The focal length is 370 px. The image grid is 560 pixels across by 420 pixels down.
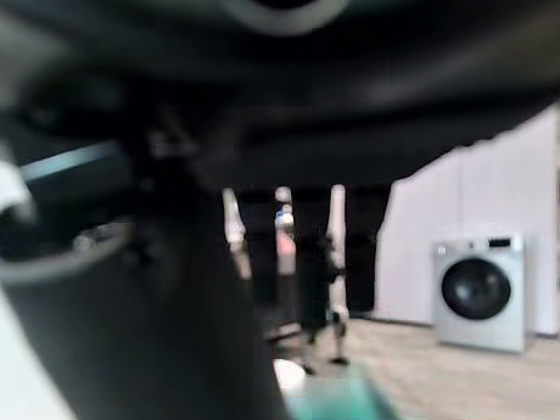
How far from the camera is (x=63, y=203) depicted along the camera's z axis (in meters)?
0.064

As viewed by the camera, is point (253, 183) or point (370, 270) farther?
point (370, 270)

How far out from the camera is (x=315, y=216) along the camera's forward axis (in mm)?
136

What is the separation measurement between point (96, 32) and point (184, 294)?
0.041 meters

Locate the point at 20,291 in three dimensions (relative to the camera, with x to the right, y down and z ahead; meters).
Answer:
(-0.044, 0.014, 0.065)

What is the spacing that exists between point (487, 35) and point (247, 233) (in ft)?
0.337

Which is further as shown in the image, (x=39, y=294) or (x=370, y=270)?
(x=370, y=270)

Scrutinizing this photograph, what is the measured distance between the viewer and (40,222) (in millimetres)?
65

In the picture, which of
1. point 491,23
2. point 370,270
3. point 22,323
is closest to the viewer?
point 491,23

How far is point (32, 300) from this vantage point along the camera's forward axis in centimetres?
6.5

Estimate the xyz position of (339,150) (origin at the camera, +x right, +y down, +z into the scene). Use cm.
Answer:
(1.0, -1.0, 6.5)

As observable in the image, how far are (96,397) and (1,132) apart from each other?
1.89 inches

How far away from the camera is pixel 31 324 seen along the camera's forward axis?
6.7 centimetres

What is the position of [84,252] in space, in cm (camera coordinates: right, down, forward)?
(-3.3, 0.7, 6.5)

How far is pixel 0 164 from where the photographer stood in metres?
0.297

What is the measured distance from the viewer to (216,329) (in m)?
0.072

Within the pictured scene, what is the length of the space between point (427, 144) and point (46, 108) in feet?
0.196

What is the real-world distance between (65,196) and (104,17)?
0.094 feet

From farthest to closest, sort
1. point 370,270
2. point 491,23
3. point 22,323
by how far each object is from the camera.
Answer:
1. point 370,270
2. point 22,323
3. point 491,23

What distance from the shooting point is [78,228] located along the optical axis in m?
0.066

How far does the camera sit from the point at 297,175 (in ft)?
0.231
